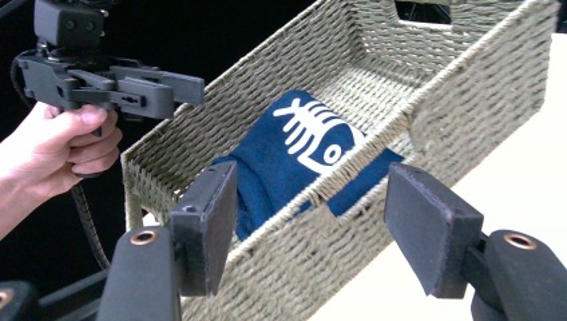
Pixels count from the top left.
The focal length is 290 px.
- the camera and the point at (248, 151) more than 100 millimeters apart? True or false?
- True
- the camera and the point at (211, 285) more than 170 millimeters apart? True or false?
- False
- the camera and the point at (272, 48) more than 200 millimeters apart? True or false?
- True
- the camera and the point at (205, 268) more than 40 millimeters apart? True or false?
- True
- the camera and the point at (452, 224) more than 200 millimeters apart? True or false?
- False
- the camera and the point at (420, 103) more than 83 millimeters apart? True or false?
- True
